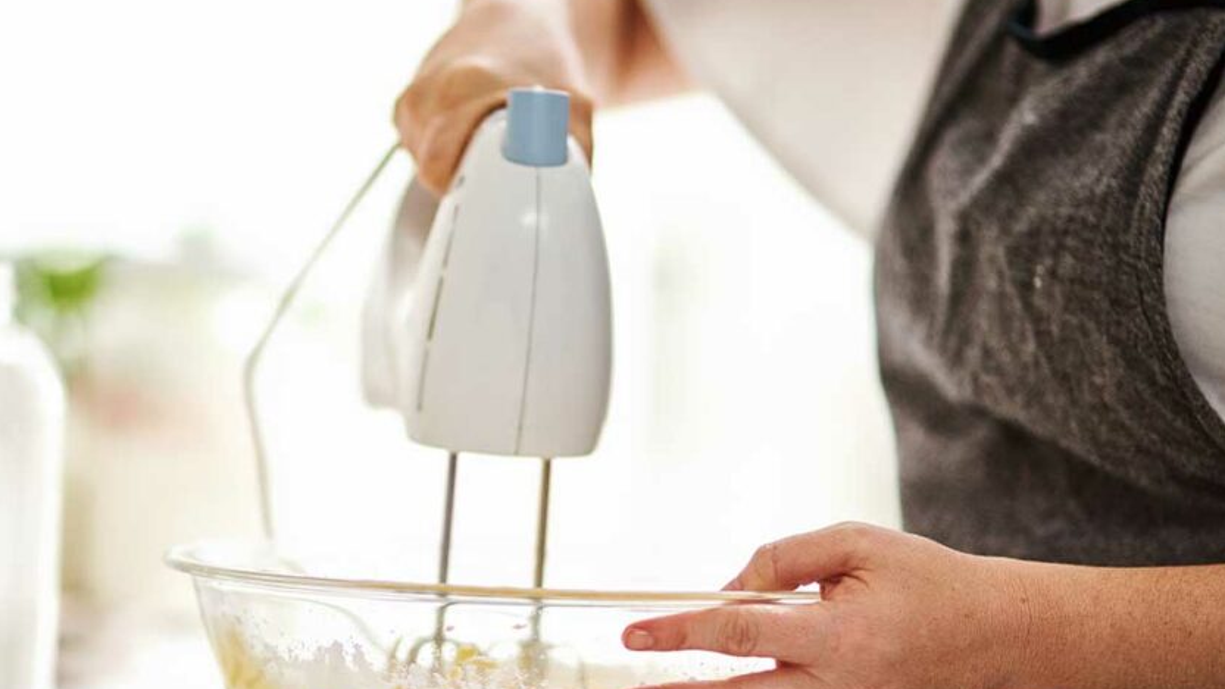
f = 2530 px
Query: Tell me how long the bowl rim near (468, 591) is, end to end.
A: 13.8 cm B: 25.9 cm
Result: B
